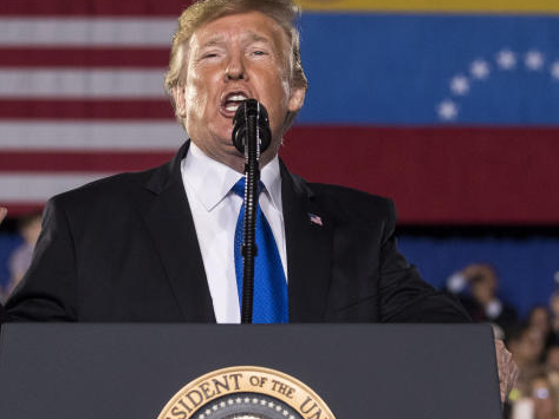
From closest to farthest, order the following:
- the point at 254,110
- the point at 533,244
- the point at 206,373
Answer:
the point at 206,373 → the point at 254,110 → the point at 533,244

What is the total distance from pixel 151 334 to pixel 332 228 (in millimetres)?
1142

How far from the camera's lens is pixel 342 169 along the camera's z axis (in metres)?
20.5

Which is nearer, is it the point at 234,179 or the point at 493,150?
the point at 234,179

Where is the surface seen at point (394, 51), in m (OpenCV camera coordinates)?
(0.82, -1.13, 20.82)

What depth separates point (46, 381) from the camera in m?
2.76

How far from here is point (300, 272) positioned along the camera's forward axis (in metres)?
3.67

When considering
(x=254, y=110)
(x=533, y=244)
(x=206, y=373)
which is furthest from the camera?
(x=533, y=244)

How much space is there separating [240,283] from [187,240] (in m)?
0.10

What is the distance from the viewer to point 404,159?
67.5 feet

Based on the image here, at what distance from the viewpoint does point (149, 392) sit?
2.71 m

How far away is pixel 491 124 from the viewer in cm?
2067

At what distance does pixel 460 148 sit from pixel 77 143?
2746mm

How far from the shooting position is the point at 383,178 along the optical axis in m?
20.5

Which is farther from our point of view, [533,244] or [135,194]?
[533,244]

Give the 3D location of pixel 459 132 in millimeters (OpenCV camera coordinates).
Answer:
(1265, -541, 20583)

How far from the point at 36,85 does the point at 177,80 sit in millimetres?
15964

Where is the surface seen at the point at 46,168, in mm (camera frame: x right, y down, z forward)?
(-1577, -280, 19746)

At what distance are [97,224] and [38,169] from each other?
16068 millimetres

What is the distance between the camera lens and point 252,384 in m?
2.70

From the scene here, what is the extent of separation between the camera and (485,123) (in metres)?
20.7

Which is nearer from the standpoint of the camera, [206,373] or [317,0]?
[206,373]

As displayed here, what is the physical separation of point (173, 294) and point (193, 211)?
29 cm
